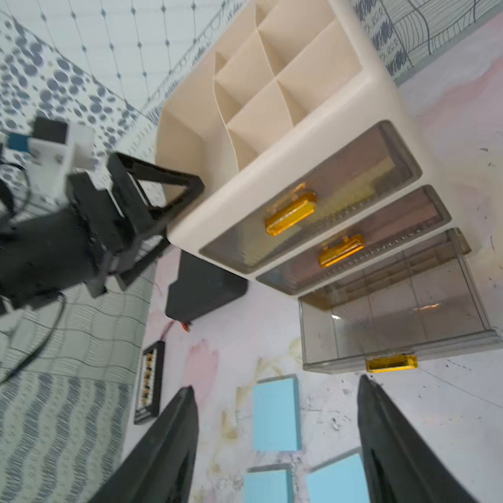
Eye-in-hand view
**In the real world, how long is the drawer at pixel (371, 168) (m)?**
0.185

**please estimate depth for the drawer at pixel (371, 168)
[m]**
0.212

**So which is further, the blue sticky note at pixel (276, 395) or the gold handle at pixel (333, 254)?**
blue sticky note

